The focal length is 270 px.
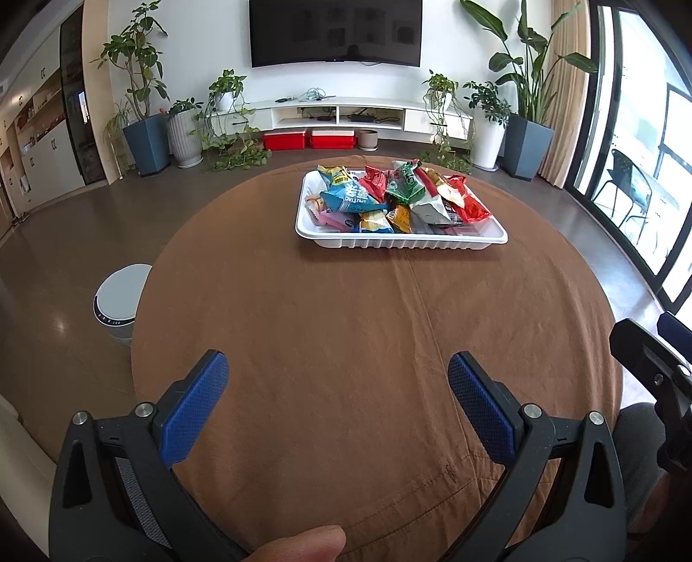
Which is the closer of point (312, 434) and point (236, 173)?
point (312, 434)

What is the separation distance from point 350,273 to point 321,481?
0.670 feet

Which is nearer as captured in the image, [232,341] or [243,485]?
[243,485]

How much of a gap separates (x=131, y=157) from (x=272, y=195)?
9.302ft

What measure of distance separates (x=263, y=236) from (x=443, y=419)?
289mm

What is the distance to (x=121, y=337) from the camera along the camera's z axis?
17.67 inches

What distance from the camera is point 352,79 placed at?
178.0 centimetres

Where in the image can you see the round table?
(346,346)

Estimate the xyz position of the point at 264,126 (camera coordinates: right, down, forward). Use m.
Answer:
(-0.604, -1.202, 1.859)

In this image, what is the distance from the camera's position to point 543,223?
39.1 centimetres

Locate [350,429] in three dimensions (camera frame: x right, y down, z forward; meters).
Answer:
(0.009, 0.112, 0.169)

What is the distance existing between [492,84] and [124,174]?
145.71 inches

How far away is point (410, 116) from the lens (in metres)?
1.72

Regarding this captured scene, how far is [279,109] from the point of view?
1.91 meters

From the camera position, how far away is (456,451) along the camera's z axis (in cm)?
15.1

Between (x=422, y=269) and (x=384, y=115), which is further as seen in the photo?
(x=384, y=115)

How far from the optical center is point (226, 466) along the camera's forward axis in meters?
0.14

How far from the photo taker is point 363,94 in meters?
1.88
